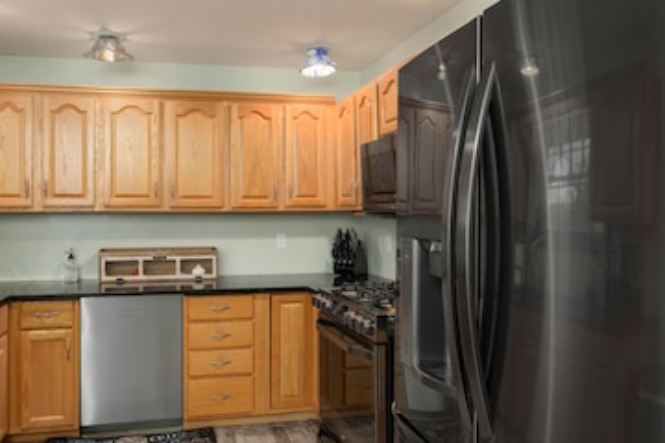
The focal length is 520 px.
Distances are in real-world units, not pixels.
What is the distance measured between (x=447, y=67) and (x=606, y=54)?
469 mm

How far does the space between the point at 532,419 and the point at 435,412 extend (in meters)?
0.38

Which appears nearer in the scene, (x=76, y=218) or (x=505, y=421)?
(x=505, y=421)

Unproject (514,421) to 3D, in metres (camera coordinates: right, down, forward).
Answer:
(0.35, 0.40, 1.12)

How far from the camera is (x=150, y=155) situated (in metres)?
3.45

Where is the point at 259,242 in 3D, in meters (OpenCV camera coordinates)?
(-0.59, 0.16, 4.02)

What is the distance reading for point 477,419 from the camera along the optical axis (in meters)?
1.22

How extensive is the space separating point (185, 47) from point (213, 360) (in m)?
2.10

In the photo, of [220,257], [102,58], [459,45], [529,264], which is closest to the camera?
[529,264]

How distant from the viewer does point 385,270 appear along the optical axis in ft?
12.7

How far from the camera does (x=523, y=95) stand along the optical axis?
42.4 inches

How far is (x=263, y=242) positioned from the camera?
4027 millimetres

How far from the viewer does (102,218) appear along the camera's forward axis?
11.8ft

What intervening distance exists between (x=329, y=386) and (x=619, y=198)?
7.45 ft

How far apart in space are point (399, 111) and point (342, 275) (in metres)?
2.39

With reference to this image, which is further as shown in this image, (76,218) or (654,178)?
(76,218)

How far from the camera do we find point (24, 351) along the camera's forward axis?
2.89 metres

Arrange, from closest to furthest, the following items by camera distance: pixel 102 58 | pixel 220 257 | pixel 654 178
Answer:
pixel 654 178 < pixel 102 58 < pixel 220 257

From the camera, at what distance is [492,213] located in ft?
3.75

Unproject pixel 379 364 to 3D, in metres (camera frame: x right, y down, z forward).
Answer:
(0.19, 0.62, 2.34)

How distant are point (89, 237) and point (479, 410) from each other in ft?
10.4

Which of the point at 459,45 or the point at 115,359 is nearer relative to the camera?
the point at 459,45

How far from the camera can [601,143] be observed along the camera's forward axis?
929 millimetres
